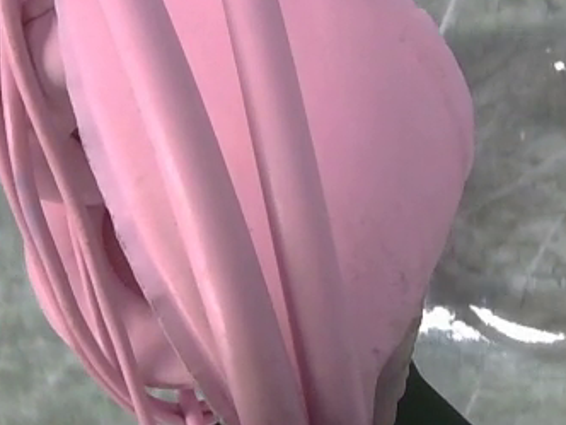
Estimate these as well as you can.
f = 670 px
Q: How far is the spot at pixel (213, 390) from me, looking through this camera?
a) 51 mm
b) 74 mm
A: b) 74 mm
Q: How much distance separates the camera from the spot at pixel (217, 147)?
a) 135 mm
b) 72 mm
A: b) 72 mm
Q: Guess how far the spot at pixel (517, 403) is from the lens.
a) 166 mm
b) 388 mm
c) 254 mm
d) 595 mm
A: c) 254 mm
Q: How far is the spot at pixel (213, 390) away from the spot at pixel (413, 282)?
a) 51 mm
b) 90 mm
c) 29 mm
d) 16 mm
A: c) 29 mm
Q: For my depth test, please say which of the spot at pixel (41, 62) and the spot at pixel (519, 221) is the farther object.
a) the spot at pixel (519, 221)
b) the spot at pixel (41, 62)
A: a) the spot at pixel (519, 221)
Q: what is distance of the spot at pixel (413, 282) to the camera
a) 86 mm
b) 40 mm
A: a) 86 mm
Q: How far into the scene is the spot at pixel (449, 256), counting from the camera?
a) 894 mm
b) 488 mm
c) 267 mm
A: c) 267 mm
